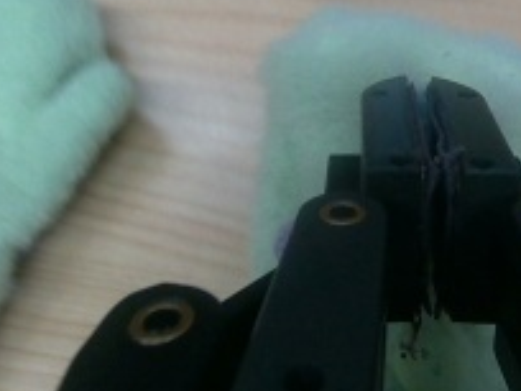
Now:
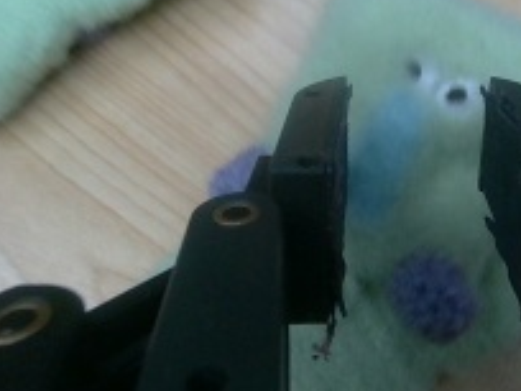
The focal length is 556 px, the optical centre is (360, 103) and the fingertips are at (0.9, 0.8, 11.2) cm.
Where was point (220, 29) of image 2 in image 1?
[154, 181]
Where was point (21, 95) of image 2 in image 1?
out of view
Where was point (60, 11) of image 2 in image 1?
out of view
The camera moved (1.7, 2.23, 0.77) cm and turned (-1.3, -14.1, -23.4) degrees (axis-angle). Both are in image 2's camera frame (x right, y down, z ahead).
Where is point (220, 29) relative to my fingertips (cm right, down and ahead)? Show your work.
Match in image 1: (154, 181)
Lens distortion: small
Without the rotation = (154, 181) rotated by (1.3, 14.1, 23.4) degrees = (286, 108)
Parallax in y = 108 - 29 = 79 px
Pixels from centre = 108 - 103 = 5 px
Depth = (focal length * move down - pixels from centre * move ahead) / parallax = (556 * 2.23 - 5 * 0.77) / 79 = (1239.88 - 3.85) / 79 = 1236.03 / 79 = 15.6 cm
Right of the camera = (x - centre x) * depth / focal length = (220 - 360) * 15.6 / 556 = -3.9 cm
Down from the camera = (y - centre y) * depth / focal length = (29 - 103) * 15.6 / 556 = -2.1 cm
Offset = (right, down, depth) - fingertips = (-3.9, -2.1, 15.6) - (0.9, 0.8, 11.2) = (-4.8, -2.9, 4.4) cm
Would the fingertips close on that exact spot? no
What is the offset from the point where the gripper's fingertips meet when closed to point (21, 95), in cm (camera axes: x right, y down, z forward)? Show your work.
Match in image 1: out of view, so can't triangulate
Depth by eye ≈ 13.8 cm
Right of the camera = (x - centre x) * depth / focal length = (21 - 360) * 13.8 / 556 = -8.4 cm
Down from the camera = (y - centre y) * depth / focal length = (95 - 103) * 13.8 / 556 = -0.2 cm
Offset = (right, down, depth) - fingertips = (-8.4, -0.2, 13.8) - (0.9, 0.8, 11.2) = (-9.3, -1.0, 2.6) cm
Would the fingertips close on that exact spot? no
